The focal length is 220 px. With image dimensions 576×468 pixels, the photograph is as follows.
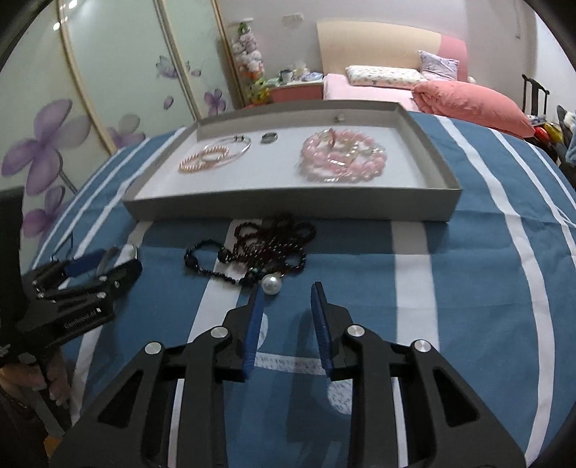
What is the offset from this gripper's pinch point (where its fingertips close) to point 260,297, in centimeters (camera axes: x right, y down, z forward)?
(-1.5, -0.3, -1.7)

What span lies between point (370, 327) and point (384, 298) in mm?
21

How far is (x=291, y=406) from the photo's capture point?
0.094 meters

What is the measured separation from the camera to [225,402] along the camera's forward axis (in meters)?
0.099

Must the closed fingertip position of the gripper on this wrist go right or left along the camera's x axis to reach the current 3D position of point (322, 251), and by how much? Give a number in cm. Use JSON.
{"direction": "right", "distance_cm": 2.4}

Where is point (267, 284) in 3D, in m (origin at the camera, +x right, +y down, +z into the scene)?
(-0.013, 0.032, 0.137)

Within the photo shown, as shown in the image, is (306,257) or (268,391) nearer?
(268,391)

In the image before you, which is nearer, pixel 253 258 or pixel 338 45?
pixel 253 258

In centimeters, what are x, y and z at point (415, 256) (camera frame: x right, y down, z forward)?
(9.0, 1.6, 13.9)

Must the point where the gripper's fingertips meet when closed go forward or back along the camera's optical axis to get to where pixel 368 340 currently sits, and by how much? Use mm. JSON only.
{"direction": "back", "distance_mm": 61}

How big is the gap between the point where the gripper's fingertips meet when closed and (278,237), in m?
0.051

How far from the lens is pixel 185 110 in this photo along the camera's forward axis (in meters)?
1.282

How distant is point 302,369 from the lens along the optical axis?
0.354 feet

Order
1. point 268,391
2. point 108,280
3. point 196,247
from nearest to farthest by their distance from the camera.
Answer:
point 268,391 → point 108,280 → point 196,247

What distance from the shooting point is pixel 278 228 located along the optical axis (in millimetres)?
172

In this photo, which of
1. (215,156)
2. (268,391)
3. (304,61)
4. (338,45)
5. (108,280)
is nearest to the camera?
(268,391)

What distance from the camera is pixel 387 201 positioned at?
14.7 centimetres

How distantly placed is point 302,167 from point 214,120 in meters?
0.204

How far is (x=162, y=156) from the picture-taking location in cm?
26.1

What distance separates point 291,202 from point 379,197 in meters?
0.064

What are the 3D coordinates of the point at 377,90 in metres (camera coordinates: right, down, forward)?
(0.639, -1.018, 1.254)

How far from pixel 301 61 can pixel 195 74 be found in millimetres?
1013

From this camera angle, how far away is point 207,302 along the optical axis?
5.71 inches

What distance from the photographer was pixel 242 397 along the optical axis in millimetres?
100

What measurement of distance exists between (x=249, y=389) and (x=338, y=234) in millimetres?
123

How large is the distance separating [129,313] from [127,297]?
1.7cm
